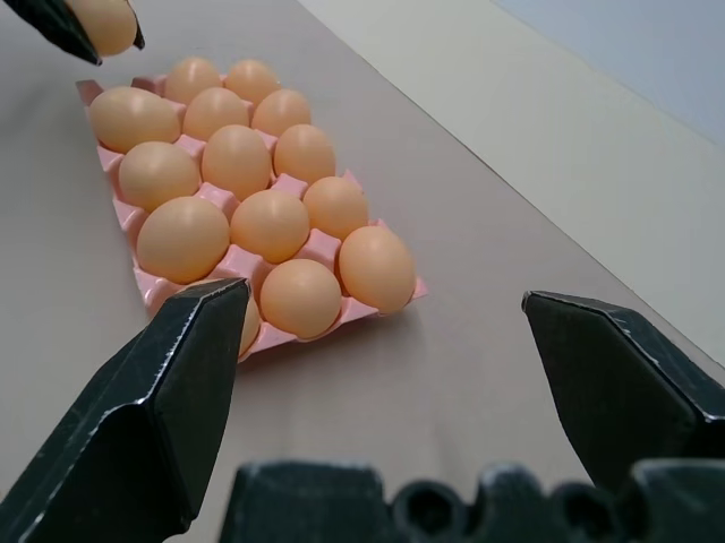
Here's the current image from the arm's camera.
Teleop here, how wide is the egg @ (300,296) so I can set the jaws in cm? Answer: 3.8 centimetres.
How far away does the egg @ (300,296) sit from the point where this was shot in cm? Answer: 20.4 centimetres.
